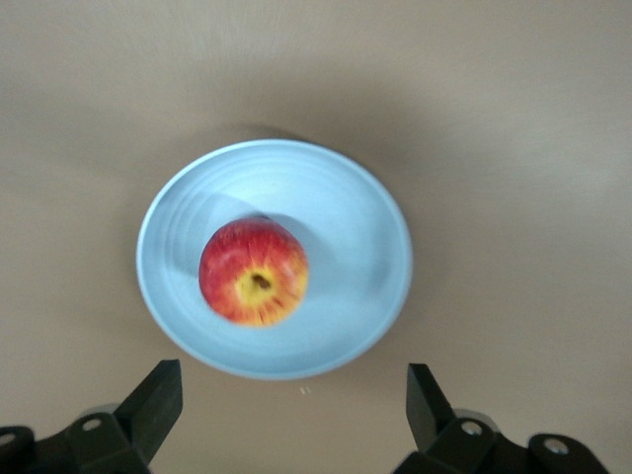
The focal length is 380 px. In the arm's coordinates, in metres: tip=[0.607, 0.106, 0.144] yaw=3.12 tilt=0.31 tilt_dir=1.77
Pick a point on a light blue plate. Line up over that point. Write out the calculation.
Light blue plate: at (345, 248)
Going straight down, the gripper lands at: (292, 284)
Offset right in the image ≈ 0.041 m
Offset up in the image ≈ 0.000 m
Image right, in the arm's axes = (cos(yaw), sin(yaw)) = (cos(3.12), sin(3.12)) = (-1.000, 0.022)
Image up, in the arm's axes = (-sin(yaw), cos(yaw)) = (-0.022, -1.000)
Move = offset right × image right + offset up × image up = 0.041 × (-1.000, 0.022) + 0.000 × (-0.022, -1.000) = (-0.041, 0.001) m
Goal = tip + move = (0.607, 0.106) + (-0.041, 0.001) = (0.566, 0.107) m
Length of the move = √((-0.041)² + 0.001²) = 0.041 m
Lined up already (within 0.02 m)? 0.041 ≥ 0.02, so no
